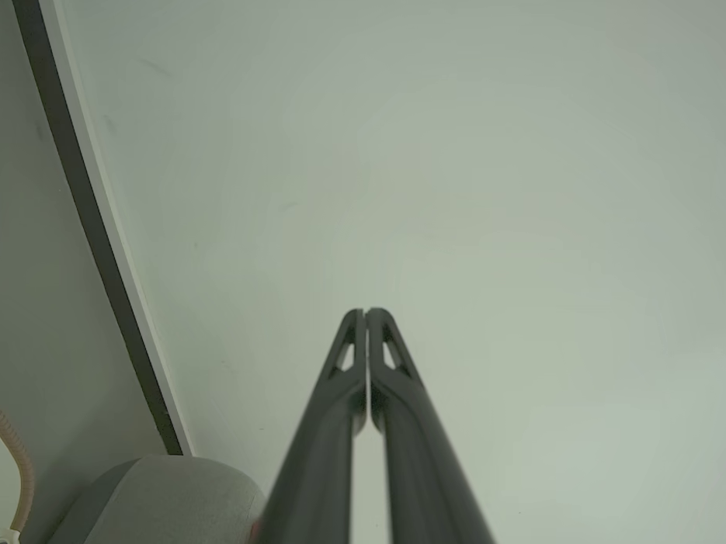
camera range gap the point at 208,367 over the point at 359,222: 15 cm.
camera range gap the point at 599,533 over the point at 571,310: 32 cm.
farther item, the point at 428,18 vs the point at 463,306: The point at 463,306.
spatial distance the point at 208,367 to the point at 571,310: 75 cm.
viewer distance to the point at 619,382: 79 cm.
